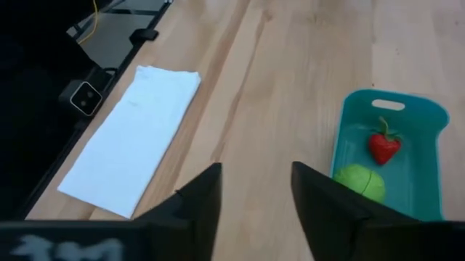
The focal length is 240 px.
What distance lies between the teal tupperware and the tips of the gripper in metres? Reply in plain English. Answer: 0.247 m away.
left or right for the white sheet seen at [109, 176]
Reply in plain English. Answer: Going by the photo, left.
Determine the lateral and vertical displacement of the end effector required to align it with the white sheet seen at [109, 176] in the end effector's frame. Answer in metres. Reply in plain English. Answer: It's 0.182 m to the left and 0.114 m down.
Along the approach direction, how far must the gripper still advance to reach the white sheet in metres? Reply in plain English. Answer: 0.182 m.
